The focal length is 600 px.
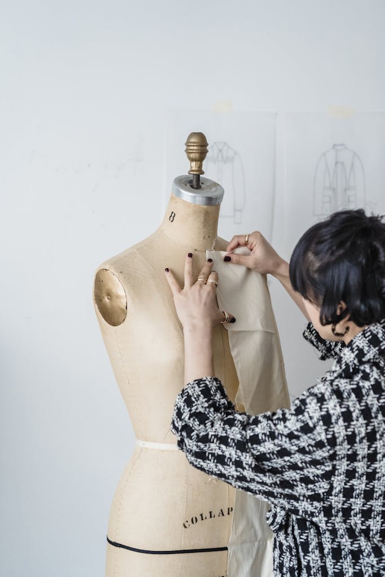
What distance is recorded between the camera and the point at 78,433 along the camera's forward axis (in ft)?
7.13

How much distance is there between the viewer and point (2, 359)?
211 cm

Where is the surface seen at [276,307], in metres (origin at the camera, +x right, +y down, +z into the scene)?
(0.30, 0.07, 2.17)

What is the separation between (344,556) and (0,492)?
1.53 meters

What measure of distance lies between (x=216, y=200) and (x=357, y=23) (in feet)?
4.30

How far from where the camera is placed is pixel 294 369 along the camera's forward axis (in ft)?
7.25

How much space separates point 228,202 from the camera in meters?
2.14

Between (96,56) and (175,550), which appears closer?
(175,550)

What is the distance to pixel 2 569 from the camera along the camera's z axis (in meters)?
2.17

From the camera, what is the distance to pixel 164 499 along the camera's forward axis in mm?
1189

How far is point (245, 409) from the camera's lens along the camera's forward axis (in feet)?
4.07

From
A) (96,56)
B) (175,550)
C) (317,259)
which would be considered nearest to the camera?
(317,259)

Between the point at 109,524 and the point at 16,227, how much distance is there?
1.16 meters

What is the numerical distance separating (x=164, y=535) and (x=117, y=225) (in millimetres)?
1199

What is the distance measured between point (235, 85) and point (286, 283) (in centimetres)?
99

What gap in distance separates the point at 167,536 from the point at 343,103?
1.65 m

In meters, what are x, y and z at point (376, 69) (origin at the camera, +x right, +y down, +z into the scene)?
(0.68, -0.81, 2.21)

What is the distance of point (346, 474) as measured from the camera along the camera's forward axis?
905mm

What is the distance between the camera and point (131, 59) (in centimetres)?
208

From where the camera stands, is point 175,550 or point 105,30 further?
point 105,30

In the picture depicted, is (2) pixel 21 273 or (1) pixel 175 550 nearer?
(1) pixel 175 550

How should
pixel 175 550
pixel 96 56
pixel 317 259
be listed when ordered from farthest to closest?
pixel 96 56, pixel 175 550, pixel 317 259

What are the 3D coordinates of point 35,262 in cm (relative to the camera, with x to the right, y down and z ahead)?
(-55, -9, 210)
